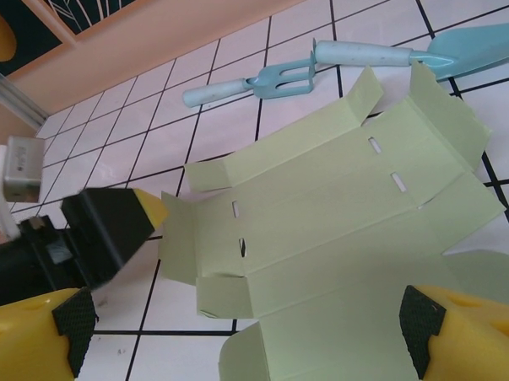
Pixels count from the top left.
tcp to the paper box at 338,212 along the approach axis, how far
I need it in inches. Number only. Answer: 6.8
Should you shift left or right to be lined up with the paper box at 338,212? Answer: right
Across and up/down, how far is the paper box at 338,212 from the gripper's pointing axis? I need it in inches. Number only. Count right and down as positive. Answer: (3.2, 3.0)
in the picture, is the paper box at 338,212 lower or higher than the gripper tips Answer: higher
